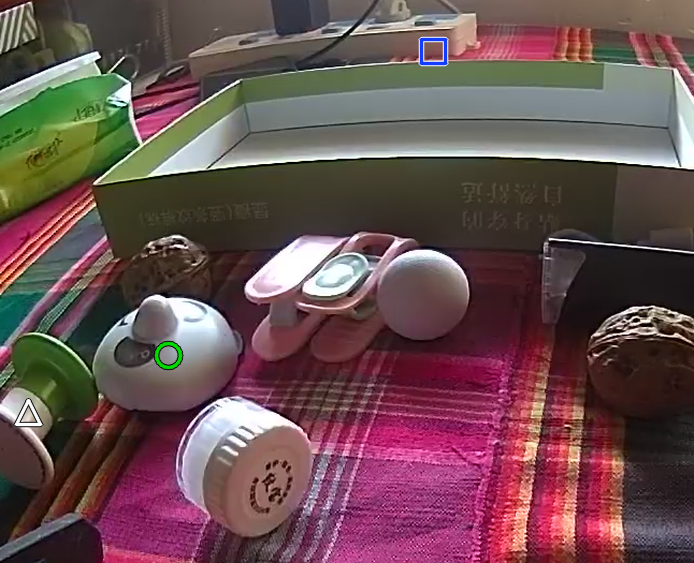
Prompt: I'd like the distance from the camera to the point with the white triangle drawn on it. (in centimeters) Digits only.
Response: 16.7

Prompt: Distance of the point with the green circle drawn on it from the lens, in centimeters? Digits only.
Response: 18.2

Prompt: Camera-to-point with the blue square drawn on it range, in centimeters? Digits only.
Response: 51.9

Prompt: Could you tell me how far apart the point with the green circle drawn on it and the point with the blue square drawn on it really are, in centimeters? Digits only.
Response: 41.2

